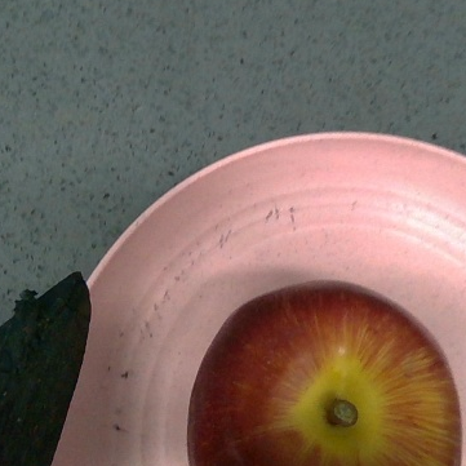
- Is the gripper going to be short of the plate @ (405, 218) even after moving 57 mm in the direction it points? (yes/no)
- yes
- quick check: the plate left or right of the tool tip
- right
- Teleop question: on the wrist feed, do I drive up or down to aim at the apple?
- down
